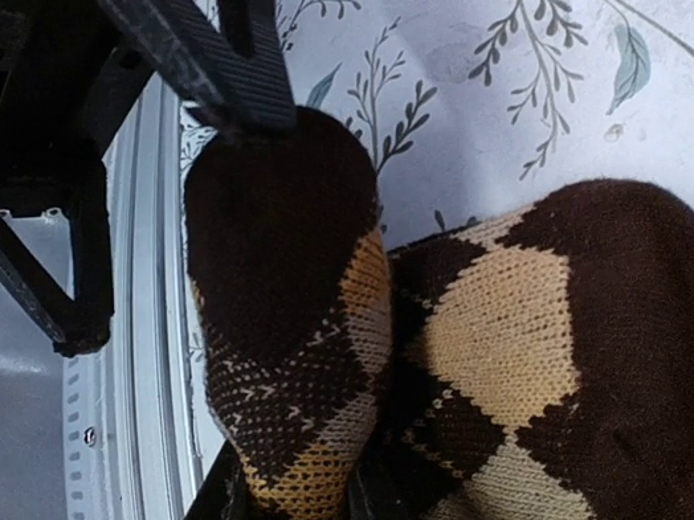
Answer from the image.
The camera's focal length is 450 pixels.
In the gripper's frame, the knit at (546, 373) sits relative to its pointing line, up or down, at 0.039 m up.
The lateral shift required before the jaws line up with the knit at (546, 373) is 0.039 m to the right.
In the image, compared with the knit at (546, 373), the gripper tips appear lower.
